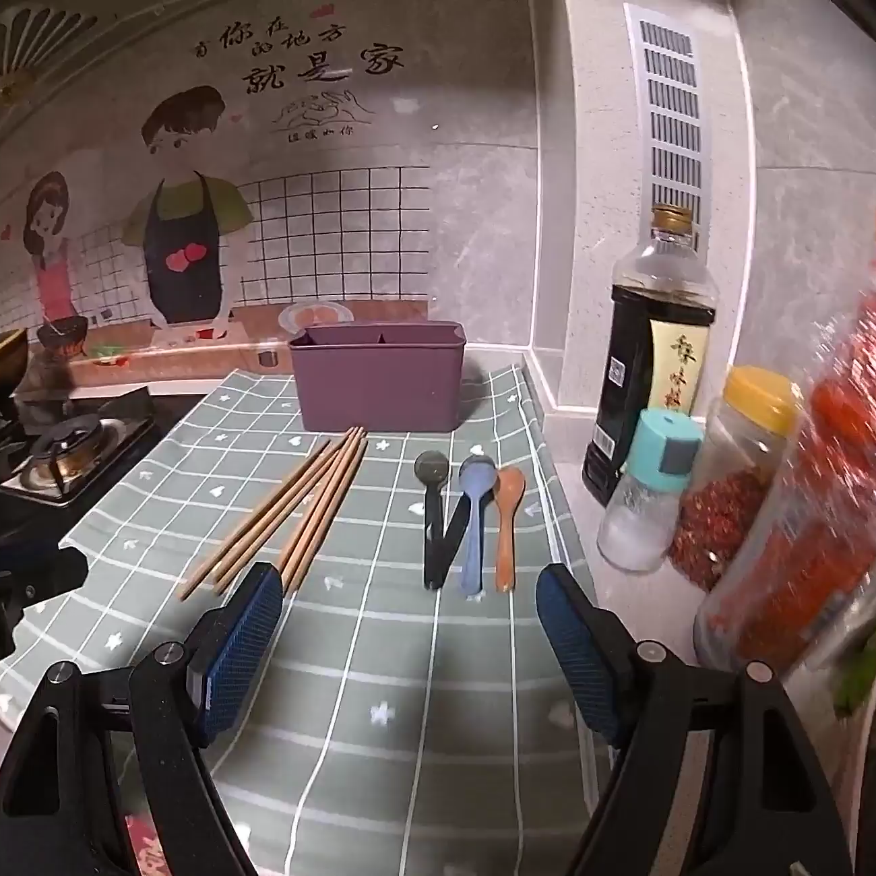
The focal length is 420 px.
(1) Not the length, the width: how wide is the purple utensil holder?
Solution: 18.0 centimeters
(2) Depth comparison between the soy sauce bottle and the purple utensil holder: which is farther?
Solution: the purple utensil holder
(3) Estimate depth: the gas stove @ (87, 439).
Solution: 40.7 centimeters
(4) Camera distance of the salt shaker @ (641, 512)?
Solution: 26.1 centimeters
